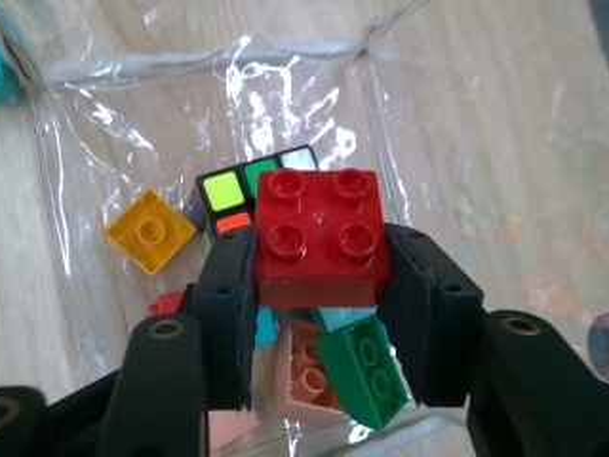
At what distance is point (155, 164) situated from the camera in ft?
0.734

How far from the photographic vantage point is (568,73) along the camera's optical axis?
0.328 meters

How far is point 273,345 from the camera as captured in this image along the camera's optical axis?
0.755 ft

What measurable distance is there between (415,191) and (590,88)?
0.185 metres

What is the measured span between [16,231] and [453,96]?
0.280m

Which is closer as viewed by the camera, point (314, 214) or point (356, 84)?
point (314, 214)

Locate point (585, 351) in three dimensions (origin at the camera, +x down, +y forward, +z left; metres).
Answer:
(0.086, 0.298, -0.196)

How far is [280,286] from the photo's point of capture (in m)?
0.096

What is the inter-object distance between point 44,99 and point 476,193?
0.880 feet

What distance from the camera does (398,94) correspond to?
0.913ft

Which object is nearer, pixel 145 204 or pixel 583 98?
pixel 145 204

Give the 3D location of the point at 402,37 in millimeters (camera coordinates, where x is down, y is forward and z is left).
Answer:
(-131, 286, -67)

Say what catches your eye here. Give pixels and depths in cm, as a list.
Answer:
- puzzle cube (229, 195): 17.5 cm
- green brick (366, 366): 20.2 cm
- yellow brick (149, 229): 20.0 cm
- red brick (320, 233): 10.2 cm

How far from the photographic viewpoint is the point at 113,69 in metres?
0.221

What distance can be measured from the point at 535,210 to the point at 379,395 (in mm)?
188

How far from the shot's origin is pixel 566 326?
0.296 meters

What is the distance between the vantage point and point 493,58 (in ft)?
1.010
